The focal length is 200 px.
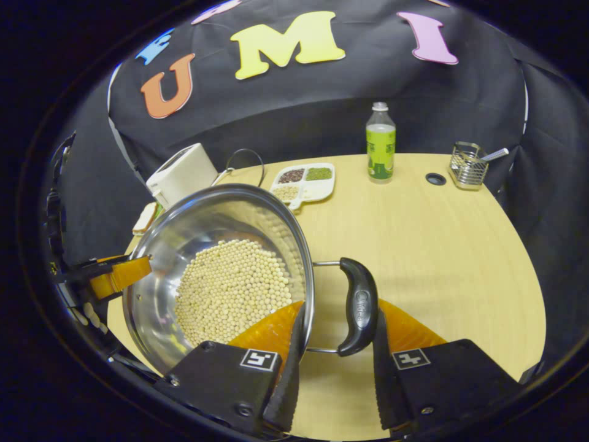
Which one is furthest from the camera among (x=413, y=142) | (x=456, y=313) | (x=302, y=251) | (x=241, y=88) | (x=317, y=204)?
(x=413, y=142)

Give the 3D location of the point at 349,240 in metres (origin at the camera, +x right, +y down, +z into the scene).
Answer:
(0.099, 0.041, 0.343)

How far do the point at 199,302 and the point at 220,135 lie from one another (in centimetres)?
65.3

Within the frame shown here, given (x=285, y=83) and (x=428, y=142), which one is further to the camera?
(x=428, y=142)

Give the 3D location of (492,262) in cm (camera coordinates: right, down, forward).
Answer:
(34.6, 8.4, 20.6)

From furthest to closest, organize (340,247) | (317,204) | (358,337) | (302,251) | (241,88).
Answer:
1. (241,88)
2. (317,204)
3. (340,247)
4. (302,251)
5. (358,337)

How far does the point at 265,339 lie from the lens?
87 mm

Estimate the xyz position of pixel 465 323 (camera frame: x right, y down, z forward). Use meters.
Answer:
(0.240, 0.174, 0.166)

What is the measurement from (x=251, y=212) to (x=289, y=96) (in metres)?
0.529

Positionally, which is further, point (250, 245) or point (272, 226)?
point (250, 245)

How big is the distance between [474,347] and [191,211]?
30.4 cm

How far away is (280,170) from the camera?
22.53 inches

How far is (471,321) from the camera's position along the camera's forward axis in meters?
0.162

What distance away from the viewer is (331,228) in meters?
0.375

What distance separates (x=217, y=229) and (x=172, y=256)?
0.303 feet

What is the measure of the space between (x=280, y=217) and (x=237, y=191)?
7.1 cm

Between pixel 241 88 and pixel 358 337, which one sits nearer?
pixel 358 337

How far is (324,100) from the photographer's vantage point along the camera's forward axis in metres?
0.510

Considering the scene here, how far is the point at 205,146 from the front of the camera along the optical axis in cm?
67.4

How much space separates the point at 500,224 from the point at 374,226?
0.981ft

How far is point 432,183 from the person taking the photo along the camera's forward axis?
1.262ft

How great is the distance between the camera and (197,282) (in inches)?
9.26

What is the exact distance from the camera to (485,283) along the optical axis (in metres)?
0.191
